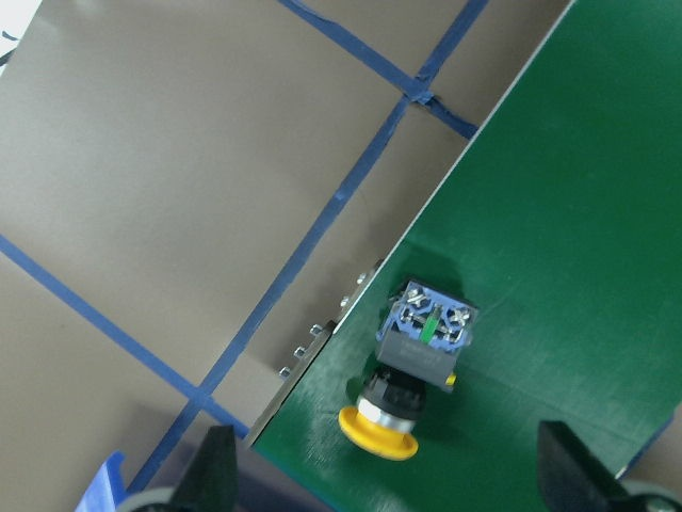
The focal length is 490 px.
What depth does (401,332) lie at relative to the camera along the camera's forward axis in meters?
0.240

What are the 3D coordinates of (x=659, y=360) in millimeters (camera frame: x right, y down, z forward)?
(154, 51, 241)

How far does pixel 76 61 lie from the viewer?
0.343 meters

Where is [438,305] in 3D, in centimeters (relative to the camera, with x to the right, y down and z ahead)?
(4.5, 2.4, 24.0)

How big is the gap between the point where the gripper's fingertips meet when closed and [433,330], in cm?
8.7

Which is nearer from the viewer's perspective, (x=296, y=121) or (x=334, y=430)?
(x=334, y=430)

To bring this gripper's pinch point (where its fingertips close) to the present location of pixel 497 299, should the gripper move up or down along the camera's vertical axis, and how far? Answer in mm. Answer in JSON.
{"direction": "up", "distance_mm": 36}

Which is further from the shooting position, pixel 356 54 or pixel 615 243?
pixel 356 54

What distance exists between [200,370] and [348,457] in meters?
0.136

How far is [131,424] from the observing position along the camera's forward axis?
1.176 feet

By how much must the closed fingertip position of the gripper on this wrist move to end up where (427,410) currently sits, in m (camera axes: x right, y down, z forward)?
(0.031, 0.022, 0.097)

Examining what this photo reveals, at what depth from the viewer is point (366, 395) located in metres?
0.246

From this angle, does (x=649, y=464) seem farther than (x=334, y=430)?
Yes

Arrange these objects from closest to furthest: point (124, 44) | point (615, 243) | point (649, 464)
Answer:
point (615, 243) → point (649, 464) → point (124, 44)

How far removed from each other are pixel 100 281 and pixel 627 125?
34.2 centimetres

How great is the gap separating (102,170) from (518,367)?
29.9 centimetres

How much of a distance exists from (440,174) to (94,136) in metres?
0.241

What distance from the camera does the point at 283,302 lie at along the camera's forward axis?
1.101 feet

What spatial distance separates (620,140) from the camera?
0.777 ft

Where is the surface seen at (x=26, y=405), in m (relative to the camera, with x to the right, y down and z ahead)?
(-0.241, 0.113, 0.369)

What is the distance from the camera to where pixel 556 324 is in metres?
0.247

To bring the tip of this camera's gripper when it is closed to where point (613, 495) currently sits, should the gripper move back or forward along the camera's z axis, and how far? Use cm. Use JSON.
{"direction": "back", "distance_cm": 5.3}

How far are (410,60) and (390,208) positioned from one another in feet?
0.311

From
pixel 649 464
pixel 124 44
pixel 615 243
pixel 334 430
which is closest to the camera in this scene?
pixel 615 243

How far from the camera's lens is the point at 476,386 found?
0.834ft

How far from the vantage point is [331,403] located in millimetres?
263

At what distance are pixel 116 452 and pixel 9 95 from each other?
0.868 feet
